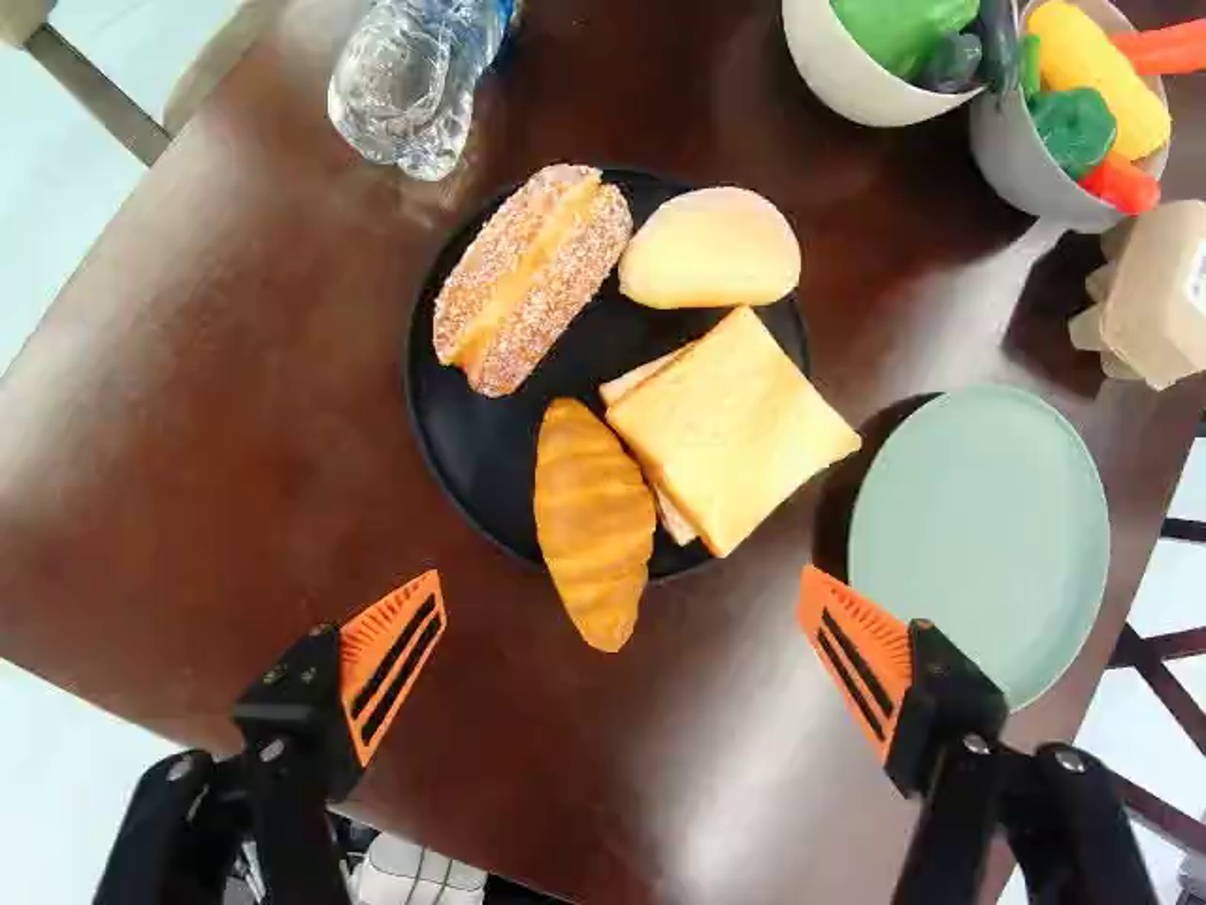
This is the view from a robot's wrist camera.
Prompt: Could you check which is nearer to the camera, the green plate at (x=982, y=517) or the croissant at (x=596, y=519)?
Response: the croissant

Prompt: Estimate the distance from the camera to the black plate at (x=475, y=438). [metres]
Response: around 0.264 m

Prompt: Determine whether the croissant at (x=596, y=519) is wider than 0.05 m.
Response: yes

Prompt: Give me the longest visible dimension of the croissant at (x=596, y=519). [metres]
Response: around 0.125 m

